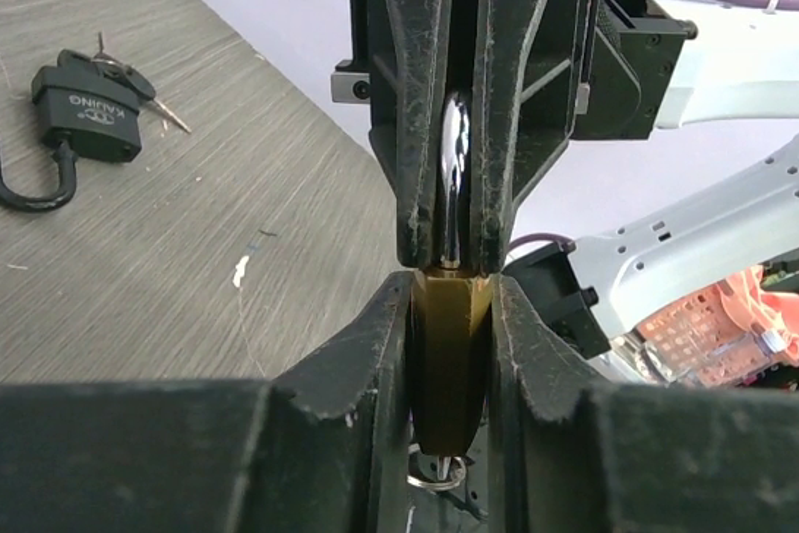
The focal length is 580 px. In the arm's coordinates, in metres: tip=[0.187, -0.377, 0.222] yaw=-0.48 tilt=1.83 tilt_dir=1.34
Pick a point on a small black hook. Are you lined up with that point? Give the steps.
Small black hook: at (65, 160)
Spot straight below the gripper: below the image
Offset right in the image ≈ -0.131 m
Offset up in the image ≈ 0.174 m
Image right, in the arm's axes = (cos(yaw), sin(yaw)) = (cos(-0.48), sin(-0.48)) = (0.887, -0.462)
Image up, in the arm's axes = (-sin(yaw), cos(yaw)) = (0.462, 0.887)
Move = offset right × image right + offset up × image up = -0.131 × (0.887, -0.462) + 0.174 × (0.462, 0.887) = (-0.036, 0.215) m
Target = tip + move = (0.187, -0.377) + (-0.036, 0.215) = (0.151, -0.162) m
Length of the move = √((-0.036)² + 0.215²) = 0.218 m
Lined up (within 0.02 m)? 0.218 ≥ 0.02, so no
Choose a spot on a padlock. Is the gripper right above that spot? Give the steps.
Padlock: at (88, 110)
Spot straight below the gripper: below the image
Offset right in the image ≈ -0.143 m
Offset up in the image ≈ 0.208 m
Image right, in the arm's axes = (cos(yaw), sin(yaw)) = (cos(-0.48), sin(-0.48)) = (0.887, -0.462)
Image up, in the arm's axes = (-sin(yaw), cos(yaw)) = (0.462, 0.887)
Move = offset right × image right + offset up × image up = -0.143 × (0.887, -0.462) + 0.208 × (0.462, 0.887) = (-0.031, 0.251) m
Target = tip + move = (0.187, -0.377) + (-0.031, 0.251) = (0.156, -0.126) m
Length of the move = √((-0.031)² + 0.251²) = 0.253 m
Lined up (within 0.02 m)? 0.253 ≥ 0.02, so no
